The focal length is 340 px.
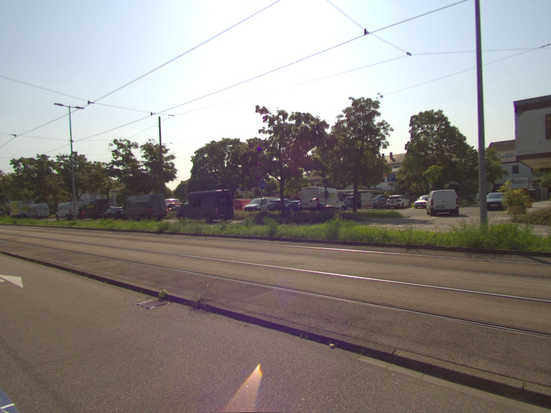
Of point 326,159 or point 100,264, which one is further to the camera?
point 326,159

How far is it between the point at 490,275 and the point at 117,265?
9.03m

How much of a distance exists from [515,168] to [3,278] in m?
79.8

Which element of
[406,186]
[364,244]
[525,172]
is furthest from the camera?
[525,172]

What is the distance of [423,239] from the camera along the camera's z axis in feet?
33.6

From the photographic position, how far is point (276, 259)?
372 inches

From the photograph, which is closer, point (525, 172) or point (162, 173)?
point (162, 173)

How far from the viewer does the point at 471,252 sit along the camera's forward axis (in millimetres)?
8974

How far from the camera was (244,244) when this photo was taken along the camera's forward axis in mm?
12992

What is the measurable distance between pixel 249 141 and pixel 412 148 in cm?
3061

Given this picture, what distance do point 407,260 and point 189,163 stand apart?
62714mm

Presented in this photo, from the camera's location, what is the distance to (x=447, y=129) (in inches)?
1965

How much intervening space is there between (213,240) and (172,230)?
354 cm

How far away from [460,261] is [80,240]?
17502mm

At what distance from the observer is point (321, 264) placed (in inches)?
334

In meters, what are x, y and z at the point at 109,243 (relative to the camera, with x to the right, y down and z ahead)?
(-7.92, 1.69, 15.87)

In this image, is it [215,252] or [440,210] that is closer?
[215,252]

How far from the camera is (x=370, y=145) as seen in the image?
30.8 m

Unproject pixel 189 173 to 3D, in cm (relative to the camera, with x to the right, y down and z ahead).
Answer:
(-1683, -617, 6629)

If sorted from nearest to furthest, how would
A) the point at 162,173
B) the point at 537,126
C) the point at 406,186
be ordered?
1. the point at 537,126
2. the point at 162,173
3. the point at 406,186

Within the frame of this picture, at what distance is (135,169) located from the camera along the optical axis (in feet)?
124

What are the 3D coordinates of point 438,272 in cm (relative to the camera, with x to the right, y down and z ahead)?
(327, 129, 719)

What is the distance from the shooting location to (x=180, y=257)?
34.5ft
